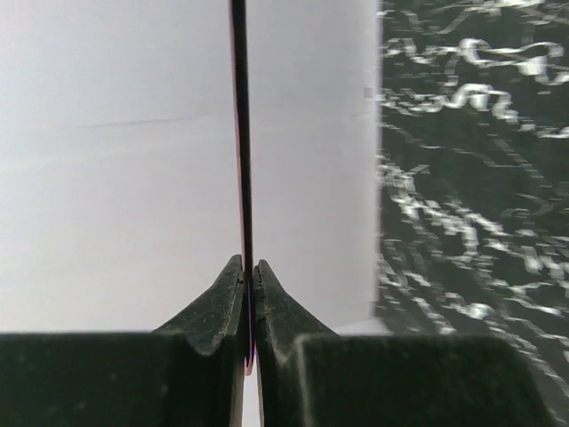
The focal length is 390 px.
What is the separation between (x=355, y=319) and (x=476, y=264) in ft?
1.134

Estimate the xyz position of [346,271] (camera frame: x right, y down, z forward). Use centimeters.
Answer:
(10.6, 10.1, 67.6)

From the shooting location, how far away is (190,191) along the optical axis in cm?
55.5

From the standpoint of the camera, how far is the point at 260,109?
539 millimetres

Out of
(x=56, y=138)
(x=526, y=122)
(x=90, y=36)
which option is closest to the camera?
(x=526, y=122)

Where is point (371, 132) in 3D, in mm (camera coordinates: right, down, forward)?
(129, -122, 588)

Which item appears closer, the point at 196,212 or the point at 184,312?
the point at 184,312

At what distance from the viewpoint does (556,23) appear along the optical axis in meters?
0.283

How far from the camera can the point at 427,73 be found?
434 mm

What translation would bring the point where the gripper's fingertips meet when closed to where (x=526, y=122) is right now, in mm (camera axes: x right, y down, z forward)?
(207, -92, 171)

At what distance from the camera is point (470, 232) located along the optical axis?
0.411 m

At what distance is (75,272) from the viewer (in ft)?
1.804

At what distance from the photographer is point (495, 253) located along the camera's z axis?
14.92 inches

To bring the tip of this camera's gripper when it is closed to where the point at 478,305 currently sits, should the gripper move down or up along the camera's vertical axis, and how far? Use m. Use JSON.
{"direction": "down", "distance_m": 0.078}

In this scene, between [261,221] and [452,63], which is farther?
[261,221]

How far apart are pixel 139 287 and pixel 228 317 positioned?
1.807 feet

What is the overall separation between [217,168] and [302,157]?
0.422ft

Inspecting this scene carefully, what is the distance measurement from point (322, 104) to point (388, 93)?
0.091 metres

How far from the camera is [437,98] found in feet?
1.396

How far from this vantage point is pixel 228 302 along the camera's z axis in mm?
96

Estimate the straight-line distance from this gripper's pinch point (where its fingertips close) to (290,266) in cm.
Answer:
50.1

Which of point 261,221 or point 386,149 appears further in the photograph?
point 261,221

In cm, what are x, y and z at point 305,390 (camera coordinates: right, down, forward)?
(0.2, 1.6, 3.4)

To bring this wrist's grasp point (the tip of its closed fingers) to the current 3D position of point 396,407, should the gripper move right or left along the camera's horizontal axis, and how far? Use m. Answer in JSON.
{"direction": "right", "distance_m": 0.022}

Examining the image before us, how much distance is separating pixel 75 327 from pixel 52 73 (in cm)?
37.8

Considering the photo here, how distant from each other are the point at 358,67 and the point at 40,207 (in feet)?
1.597

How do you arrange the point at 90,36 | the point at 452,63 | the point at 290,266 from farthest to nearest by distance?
the point at 290,266 → the point at 90,36 → the point at 452,63
